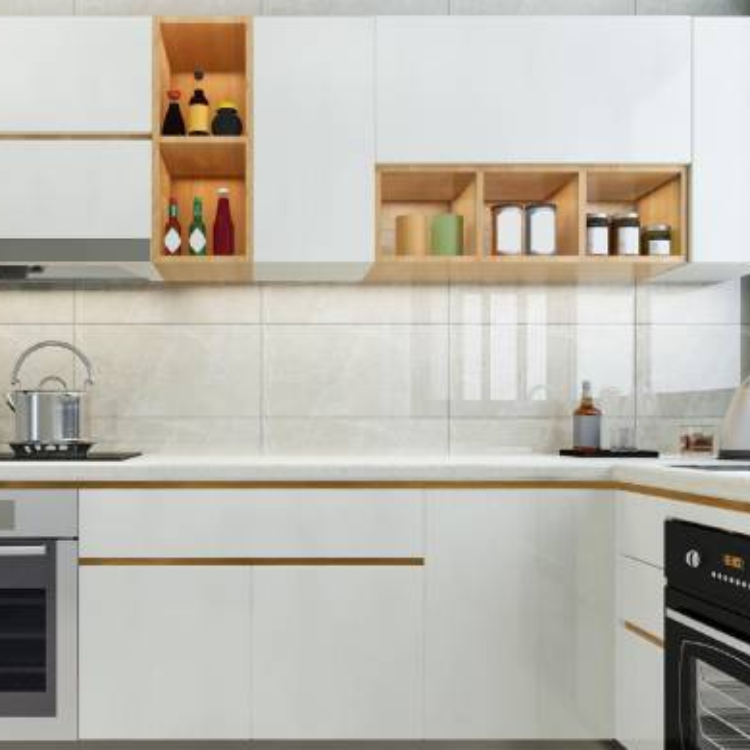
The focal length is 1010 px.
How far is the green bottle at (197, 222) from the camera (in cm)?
310.2
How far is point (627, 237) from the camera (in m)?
3.084
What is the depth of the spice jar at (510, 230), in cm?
309.4
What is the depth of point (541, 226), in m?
3.089
